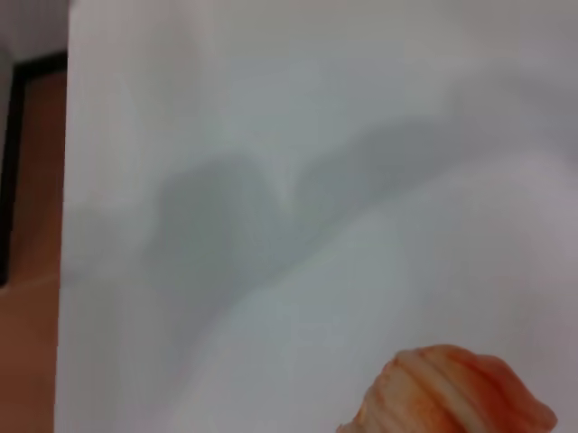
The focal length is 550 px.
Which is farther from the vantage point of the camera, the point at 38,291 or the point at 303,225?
the point at 38,291

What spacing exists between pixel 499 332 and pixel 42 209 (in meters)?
1.36

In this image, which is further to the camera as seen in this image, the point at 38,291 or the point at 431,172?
the point at 38,291

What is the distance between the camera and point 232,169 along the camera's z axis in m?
0.42

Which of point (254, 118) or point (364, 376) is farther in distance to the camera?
point (254, 118)

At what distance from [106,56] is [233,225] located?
9.64 inches

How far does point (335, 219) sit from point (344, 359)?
0.326 ft

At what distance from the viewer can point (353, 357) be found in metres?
0.32

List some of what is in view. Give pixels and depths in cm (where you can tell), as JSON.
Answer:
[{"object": "bread", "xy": [452, 388]}, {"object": "brown floor", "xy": [28, 270], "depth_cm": 132.6}]

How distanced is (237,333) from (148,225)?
0.370 feet

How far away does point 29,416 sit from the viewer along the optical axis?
110.6 cm

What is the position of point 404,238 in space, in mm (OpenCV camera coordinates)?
(72, 14, 361)

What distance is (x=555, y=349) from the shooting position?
12.12 inches

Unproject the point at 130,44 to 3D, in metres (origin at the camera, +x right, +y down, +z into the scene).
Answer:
(-0.156, -0.165, 0.524)

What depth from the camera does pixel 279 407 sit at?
1.020ft

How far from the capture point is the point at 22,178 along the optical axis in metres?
1.51

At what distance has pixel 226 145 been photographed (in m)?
0.43

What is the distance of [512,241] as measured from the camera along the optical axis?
0.35 meters
